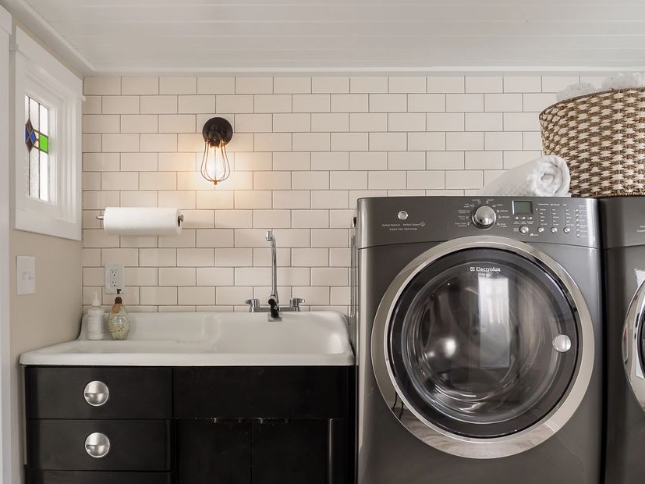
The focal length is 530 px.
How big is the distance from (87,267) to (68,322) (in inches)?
10.9

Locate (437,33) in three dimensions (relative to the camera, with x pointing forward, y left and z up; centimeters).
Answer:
(211, -46, 83)

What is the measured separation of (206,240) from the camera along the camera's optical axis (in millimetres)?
2447

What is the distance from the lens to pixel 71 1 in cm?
184

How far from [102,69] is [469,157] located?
1.74m

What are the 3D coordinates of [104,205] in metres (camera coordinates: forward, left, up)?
(2.44, 1.01, 0.17)

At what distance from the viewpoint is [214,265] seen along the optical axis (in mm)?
2448

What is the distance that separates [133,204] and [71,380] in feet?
2.92

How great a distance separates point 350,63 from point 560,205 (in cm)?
120

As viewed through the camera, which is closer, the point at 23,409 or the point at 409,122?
the point at 23,409

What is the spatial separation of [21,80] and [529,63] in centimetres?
211

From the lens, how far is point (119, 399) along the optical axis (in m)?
1.83

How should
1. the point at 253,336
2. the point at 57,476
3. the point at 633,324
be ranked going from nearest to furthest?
the point at 633,324
the point at 57,476
the point at 253,336

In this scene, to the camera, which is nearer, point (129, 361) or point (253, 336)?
point (129, 361)

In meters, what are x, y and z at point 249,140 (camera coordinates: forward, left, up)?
(2.47, 0.34, 0.47)

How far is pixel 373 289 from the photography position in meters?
1.60

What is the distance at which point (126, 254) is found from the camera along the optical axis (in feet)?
7.98

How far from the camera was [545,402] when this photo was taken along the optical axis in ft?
5.19

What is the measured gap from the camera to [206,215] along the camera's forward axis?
245 cm

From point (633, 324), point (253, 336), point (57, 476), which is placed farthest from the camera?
point (253, 336)

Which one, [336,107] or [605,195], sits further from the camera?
[336,107]

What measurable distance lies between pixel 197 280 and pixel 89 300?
501 mm

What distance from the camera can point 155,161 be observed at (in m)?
2.45
